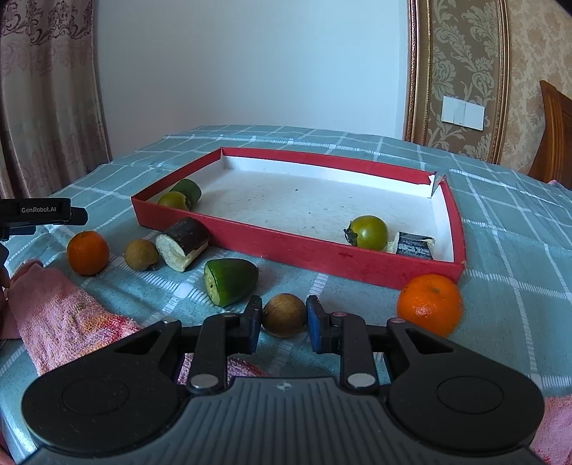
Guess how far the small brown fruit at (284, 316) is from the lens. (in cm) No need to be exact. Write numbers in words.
twelve centimetres

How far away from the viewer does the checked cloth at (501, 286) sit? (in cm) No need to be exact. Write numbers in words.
eighteen centimetres

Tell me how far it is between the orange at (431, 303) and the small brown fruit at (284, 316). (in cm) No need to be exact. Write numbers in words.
nine centimetres

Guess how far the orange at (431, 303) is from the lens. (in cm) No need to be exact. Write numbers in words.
fourteen centimetres

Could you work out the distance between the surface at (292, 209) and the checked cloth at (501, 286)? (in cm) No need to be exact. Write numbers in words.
twenty-three centimetres

